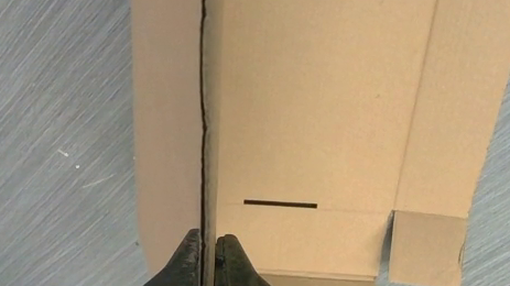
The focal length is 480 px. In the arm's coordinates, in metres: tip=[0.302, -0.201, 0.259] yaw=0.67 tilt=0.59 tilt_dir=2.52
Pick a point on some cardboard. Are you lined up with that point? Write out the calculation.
Cardboard: pixel (361, 14)
Spot straight below the gripper: (265, 116)
Error right in the picture ≈ 0.062 m
Error up in the picture ≈ 0.071 m
Picture right, in the arm's axes = (cos(yaw), sin(yaw)) = (cos(0.67), sin(0.67)) = (0.784, 0.621)
Picture up, in the arm's axes = (-sin(yaw), cos(yaw)) = (-0.621, 0.784)
Move = error right × picture right + error up × picture up = 0.062 × (0.784, 0.621) + 0.071 × (-0.621, 0.784) = (0.005, 0.094) m
Target = tip + move = (0.302, -0.201) + (0.005, 0.094) = (0.307, -0.107) m
Distance to move = √(0.005² + 0.094²) = 0.094 m
Lined up (within 0.02 m)? 0.094 ≥ 0.02, so no
